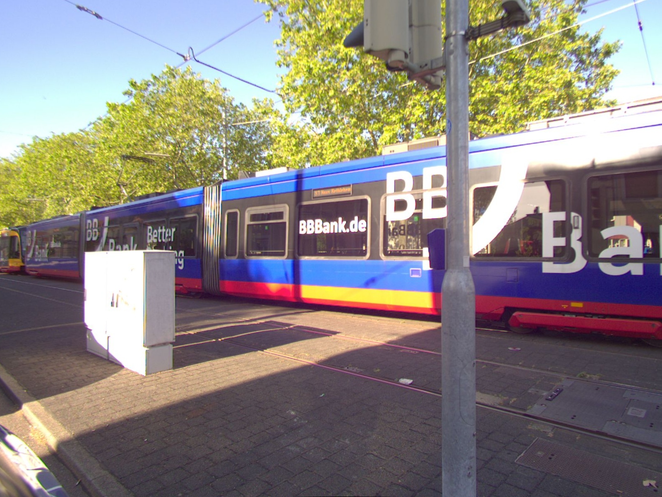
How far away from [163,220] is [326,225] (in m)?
6.99

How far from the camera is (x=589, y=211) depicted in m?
7.97

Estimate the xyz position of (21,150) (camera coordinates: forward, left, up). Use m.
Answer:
(51.69, 37.51, 11.60)

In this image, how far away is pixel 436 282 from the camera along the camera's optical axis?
7.33m

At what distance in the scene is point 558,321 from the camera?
6.02 m

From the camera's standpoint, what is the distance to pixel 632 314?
5576 mm

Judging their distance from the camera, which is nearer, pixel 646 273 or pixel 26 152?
pixel 646 273

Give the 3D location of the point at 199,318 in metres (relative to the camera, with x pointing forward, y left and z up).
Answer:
(9.14, 2.85, -1.48)

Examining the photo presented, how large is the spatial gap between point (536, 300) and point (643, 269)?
144 centimetres

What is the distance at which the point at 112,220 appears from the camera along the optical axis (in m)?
16.8

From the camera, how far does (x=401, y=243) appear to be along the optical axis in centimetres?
778

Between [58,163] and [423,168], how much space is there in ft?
146

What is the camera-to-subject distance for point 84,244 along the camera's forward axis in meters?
19.2

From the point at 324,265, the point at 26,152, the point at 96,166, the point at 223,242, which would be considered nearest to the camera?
the point at 324,265

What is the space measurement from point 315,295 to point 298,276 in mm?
620

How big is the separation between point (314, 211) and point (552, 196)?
15.6 feet

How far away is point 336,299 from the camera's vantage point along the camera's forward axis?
8743 mm

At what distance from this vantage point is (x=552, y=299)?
614 centimetres

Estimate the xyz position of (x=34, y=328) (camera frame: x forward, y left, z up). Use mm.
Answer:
(8236, 5740, -1496)

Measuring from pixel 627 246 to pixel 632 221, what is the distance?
36cm

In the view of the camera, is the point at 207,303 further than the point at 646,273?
Yes

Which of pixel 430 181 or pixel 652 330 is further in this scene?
pixel 430 181

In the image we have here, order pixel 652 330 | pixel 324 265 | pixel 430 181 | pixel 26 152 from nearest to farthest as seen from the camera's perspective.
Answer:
pixel 652 330
pixel 430 181
pixel 324 265
pixel 26 152
